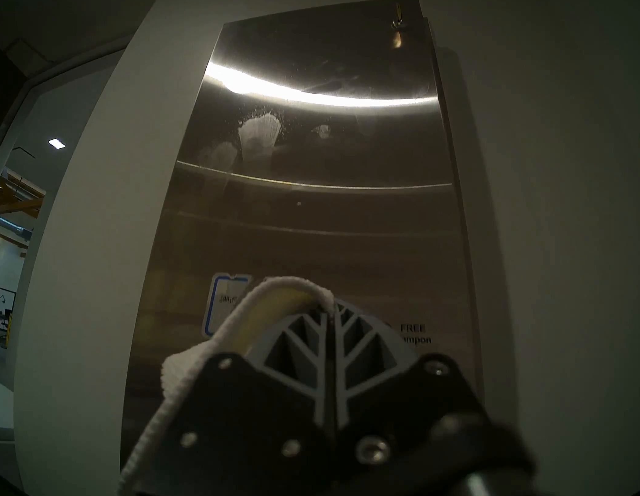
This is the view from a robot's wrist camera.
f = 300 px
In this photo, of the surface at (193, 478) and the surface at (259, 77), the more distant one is the surface at (259, 77).
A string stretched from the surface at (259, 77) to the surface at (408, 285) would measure 31.1 cm.
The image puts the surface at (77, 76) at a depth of 128.2 cm.
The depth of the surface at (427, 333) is 22.6 cm.
